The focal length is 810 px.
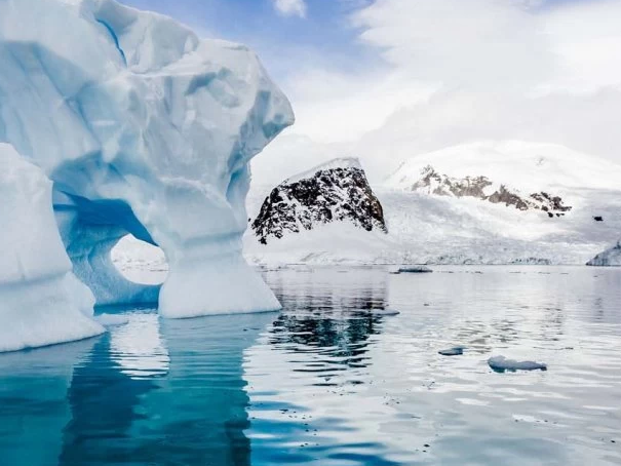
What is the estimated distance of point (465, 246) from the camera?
69644mm

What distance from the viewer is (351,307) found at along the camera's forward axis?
74.3 feet

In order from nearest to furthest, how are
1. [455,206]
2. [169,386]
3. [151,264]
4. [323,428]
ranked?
1. [323,428]
2. [169,386]
3. [151,264]
4. [455,206]

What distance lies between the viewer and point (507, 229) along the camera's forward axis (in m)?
77.7

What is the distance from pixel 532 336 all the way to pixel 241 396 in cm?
821

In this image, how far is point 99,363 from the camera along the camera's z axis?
37.6 ft

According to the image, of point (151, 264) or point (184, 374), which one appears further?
point (151, 264)

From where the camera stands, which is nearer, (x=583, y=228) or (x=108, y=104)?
(x=108, y=104)

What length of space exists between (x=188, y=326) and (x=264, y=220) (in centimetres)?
4674

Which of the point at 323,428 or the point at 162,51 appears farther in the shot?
the point at 162,51

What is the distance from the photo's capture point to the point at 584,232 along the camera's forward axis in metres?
79.0

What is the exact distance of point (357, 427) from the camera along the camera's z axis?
24.4 ft

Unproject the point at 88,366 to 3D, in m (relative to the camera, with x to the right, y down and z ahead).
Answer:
(-3.10, 1.90, 11.11)

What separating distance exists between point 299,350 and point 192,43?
11172 millimetres

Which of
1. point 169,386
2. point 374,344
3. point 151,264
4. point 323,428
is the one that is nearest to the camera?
point 323,428

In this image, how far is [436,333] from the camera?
631 inches

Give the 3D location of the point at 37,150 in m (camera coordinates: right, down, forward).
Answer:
(-6.36, -1.93, 18.16)

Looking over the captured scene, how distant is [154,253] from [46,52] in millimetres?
42321

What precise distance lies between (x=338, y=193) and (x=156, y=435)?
61771mm

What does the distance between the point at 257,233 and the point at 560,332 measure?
4773 cm

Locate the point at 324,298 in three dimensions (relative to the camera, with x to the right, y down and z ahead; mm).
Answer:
(406, 2117, 27047)

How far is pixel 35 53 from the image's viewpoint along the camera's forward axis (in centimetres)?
1731

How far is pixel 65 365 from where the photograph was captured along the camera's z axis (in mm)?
11159
